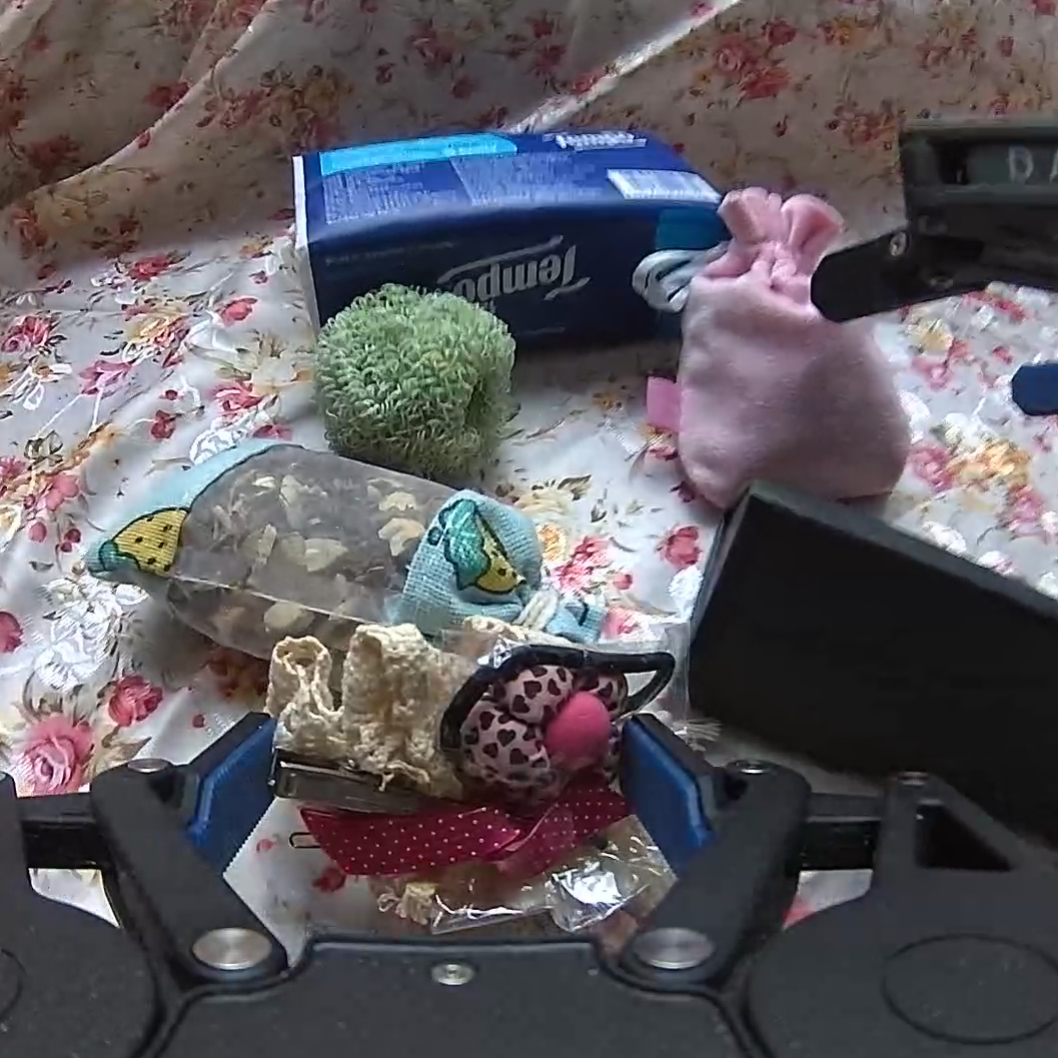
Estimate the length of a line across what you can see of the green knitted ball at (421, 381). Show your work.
Real size: about 6.5 cm
Opposite edges: (314, 351), (513, 407)
Size in pixels = sqrt((513 - 314)^2 + (407 - 351)^2) = 207 px
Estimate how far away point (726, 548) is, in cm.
16.3
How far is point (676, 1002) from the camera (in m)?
0.05
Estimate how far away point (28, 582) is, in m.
0.21
